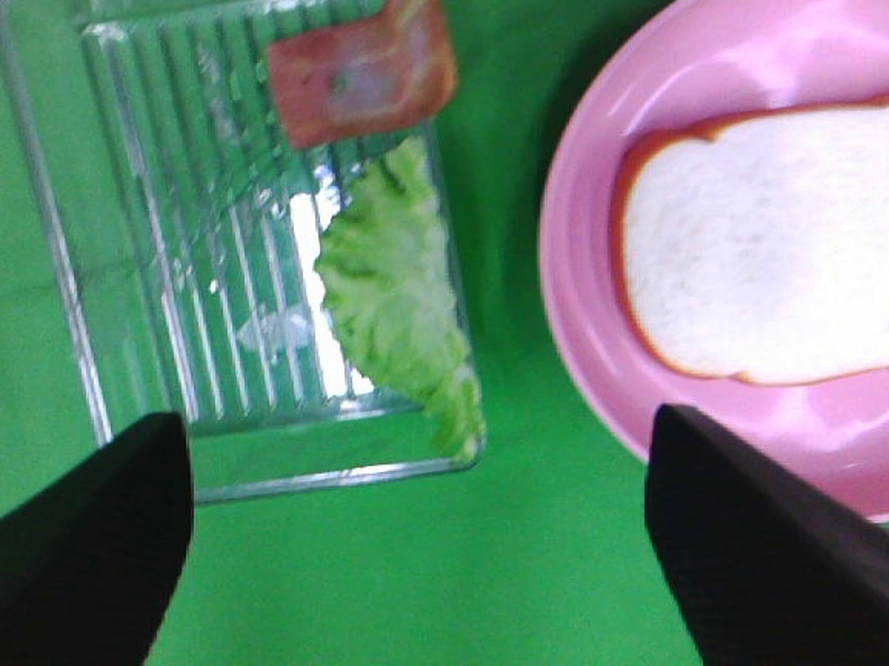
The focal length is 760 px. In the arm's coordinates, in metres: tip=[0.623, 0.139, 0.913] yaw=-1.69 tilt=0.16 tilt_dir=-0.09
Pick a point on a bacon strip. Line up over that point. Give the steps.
Bacon strip: at (374, 74)
Going straight down, the gripper lands at: (411, 253)
Offset right in the picture ≈ -0.014 m
Offset up in the picture ≈ 0.067 m
Picture right, in the arm's axes = (cos(yaw), sin(yaw)) = (cos(-1.69), sin(-1.69)) = (-0.119, -0.993)
Picture up, in the arm's axes = (-sin(yaw), cos(yaw)) = (0.993, -0.119)
Move = offset right × picture right + offset up × picture up = -0.014 × (-0.119, -0.993) + 0.067 × (0.993, -0.119) = (0.068, 0.006) m
Target = tip + move = (0.623, 0.139) + (0.068, 0.006) = (0.691, 0.145) m
Length of the move = √(0.068² + 0.006²) = 0.068 m
Already lined up (within 0.02 m)? 0.068 ≥ 0.02, so no
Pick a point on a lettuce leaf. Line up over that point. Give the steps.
Lettuce leaf: at (391, 300)
Going straight down, the gripper lands at: (411, 253)
Offset right in the picture ≈ -0.007 m
Offset up in the picture ≈ -0.019 m
Picture right, in the arm's axes = (cos(yaw), sin(yaw)) = (cos(-1.69), sin(-1.69)) = (-0.119, -0.993)
Picture up, in the arm's axes = (-sin(yaw), cos(yaw)) = (0.993, -0.119)
Move = offset right × picture right + offset up × picture up = -0.007 × (-0.119, -0.993) + (-0.019) × (0.993, -0.119) = (-0.018, 0.009) m
Target = tip + move = (0.623, 0.139) + (-0.018, 0.009) = (0.605, 0.148) m
Length of the move = √((-0.018)² + 0.009²) = 0.02012 m
Already lined up (within 0.02 m)? 0.02012 ≥ 0.02, so no
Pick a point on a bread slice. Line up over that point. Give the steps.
Bread slice: at (763, 226)
Going straight down, the gripper lands at: (411, 253)
Offset right in the picture ≈ 0.124 m
Offset up in the picture ≈ 0.016 m
Picture right, in the arm's axes = (cos(yaw), sin(yaw)) = (cos(-1.69), sin(-1.69)) = (-0.119, -0.993)
Picture up, in the arm's axes = (-sin(yaw), cos(yaw)) = (0.993, -0.119)
Move = offset right × picture right + offset up × picture up = 0.124 × (-0.119, -0.993) + 0.016 × (0.993, -0.119) = (0.001, -0.125) m
Target = tip + move = (0.623, 0.139) + (0.001, -0.125) = (0.624, 0.014) m
Length of the move = √(0.001² + (-0.125)²) = 0.125 m
Already lined up (within 0.02 m)? 0.125 ≥ 0.02, so no
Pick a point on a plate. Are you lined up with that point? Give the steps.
Plate: at (805, 26)
Going straight down, the gripper lands at: (411, 253)
Offset right in the picture ≈ 0.140 m
Offset up in the picture ≈ 0.085 m
Picture right, in the arm's axes = (cos(yaw), sin(yaw)) = (cos(-1.69), sin(-1.69)) = (-0.119, -0.993)
Picture up, in the arm's axes = (-sin(yaw), cos(yaw)) = (0.993, -0.119)
Move = offset right × picture right + offset up × picture up = 0.140 × (-0.119, -0.993) + 0.085 × (0.993, -0.119) = (0.068, -0.149) m
Target = tip + move = (0.623, 0.139) + (0.068, -0.149) = (0.691, -0.010) m
Length of the move = √(0.068² + (-0.149)²) = 0.164 m
Lined up (within 0.02 m)? 0.164 ≥ 0.02, so no
